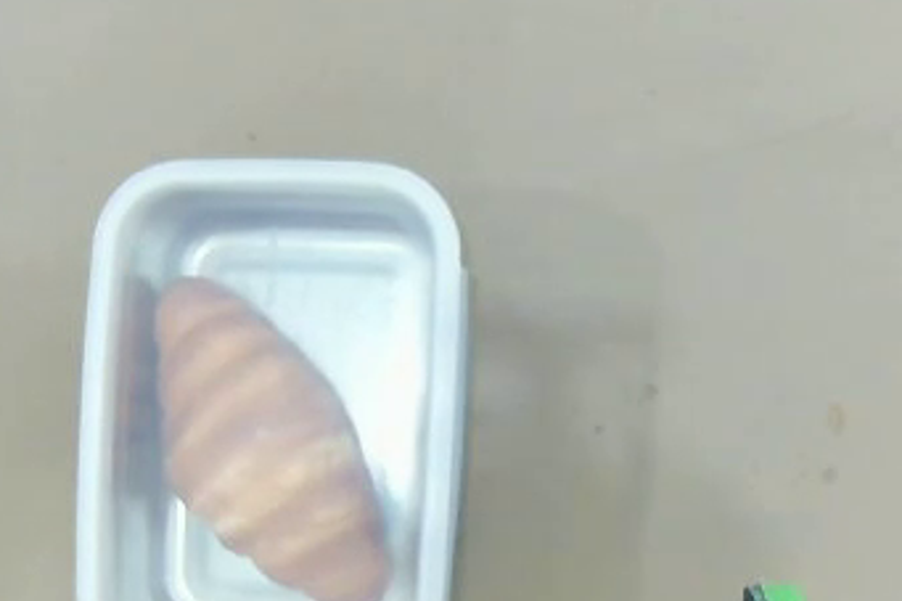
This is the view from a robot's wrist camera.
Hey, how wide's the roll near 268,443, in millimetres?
It measures about 71 millimetres.
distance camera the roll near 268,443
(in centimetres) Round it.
The roll near 268,443 sits about 35 centimetres away.
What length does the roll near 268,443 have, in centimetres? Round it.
It measures roughly 13 centimetres.
